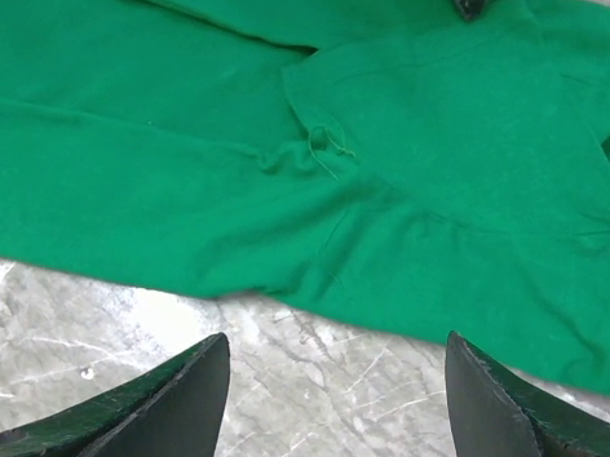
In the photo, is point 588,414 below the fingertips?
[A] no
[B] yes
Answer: B
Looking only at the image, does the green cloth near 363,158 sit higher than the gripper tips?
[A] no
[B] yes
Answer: B
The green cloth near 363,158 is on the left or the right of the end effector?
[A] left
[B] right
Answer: B
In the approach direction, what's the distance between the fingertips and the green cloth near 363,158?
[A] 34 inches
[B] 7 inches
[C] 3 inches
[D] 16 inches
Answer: B
